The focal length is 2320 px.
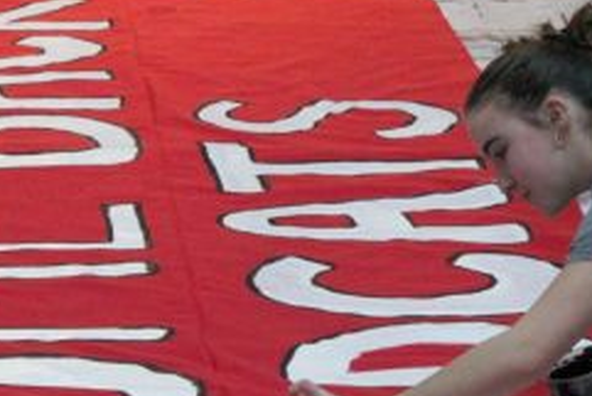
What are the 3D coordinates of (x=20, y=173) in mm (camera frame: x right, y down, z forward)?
(-519, -46, 4375)

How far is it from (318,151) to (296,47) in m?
0.82

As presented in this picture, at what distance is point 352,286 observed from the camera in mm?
3783

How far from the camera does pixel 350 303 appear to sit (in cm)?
370

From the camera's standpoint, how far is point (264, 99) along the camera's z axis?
4.90 m

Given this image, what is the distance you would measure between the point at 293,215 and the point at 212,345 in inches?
27.0

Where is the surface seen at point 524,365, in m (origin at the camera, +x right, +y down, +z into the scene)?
(0.27, 0.20, 2.73)

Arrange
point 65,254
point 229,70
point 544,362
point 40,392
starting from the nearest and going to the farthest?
point 544,362 → point 40,392 → point 65,254 → point 229,70

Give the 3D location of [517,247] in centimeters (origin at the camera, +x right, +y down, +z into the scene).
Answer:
(38, 8, 398)

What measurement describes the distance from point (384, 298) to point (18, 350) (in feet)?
2.01

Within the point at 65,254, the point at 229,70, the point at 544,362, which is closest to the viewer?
the point at 544,362

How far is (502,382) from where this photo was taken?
2.75m

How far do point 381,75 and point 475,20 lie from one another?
63 centimetres

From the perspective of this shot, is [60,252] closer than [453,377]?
No

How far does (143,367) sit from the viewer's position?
342cm

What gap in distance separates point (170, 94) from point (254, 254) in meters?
1.06

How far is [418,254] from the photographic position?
3.93 m

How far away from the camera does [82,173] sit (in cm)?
436

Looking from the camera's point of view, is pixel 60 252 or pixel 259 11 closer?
pixel 60 252

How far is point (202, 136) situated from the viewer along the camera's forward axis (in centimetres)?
462

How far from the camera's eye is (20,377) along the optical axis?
3.39 meters

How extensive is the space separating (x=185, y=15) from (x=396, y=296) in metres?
2.00

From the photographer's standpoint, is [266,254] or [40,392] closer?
[40,392]
